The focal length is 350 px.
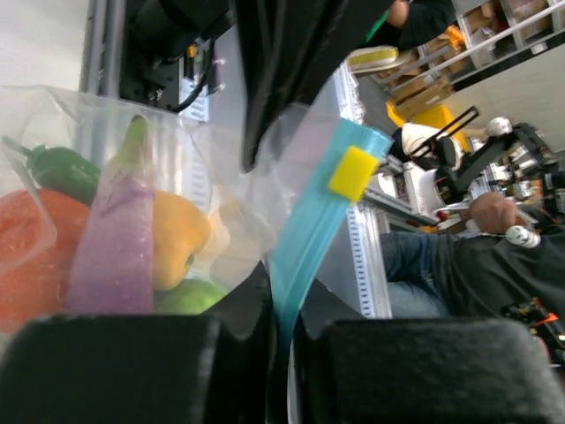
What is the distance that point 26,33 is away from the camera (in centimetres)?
31.9

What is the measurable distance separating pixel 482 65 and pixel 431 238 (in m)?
3.604

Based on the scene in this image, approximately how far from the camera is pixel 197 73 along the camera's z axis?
471mm

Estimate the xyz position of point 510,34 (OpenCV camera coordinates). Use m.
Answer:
(2.301, -1.846, 3.491)

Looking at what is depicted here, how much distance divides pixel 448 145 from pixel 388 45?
5.067ft

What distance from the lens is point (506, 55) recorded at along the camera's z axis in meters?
3.643

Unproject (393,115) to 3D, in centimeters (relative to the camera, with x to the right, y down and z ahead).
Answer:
(126.4, -116.7, 403.6)

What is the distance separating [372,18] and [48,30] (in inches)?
14.30

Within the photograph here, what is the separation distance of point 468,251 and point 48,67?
1.041 meters

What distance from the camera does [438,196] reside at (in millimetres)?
931

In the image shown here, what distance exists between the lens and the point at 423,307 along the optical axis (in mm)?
935

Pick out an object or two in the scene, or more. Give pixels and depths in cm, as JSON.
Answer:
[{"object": "zipper", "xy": [305, 238], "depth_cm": 9.0}]

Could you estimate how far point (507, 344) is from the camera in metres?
0.033

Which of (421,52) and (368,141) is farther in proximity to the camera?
(421,52)

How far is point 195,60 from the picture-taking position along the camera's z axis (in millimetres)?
475

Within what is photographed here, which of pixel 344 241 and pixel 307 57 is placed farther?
pixel 344 241

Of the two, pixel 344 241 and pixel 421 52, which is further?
pixel 421 52

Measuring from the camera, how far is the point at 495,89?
3.883 m
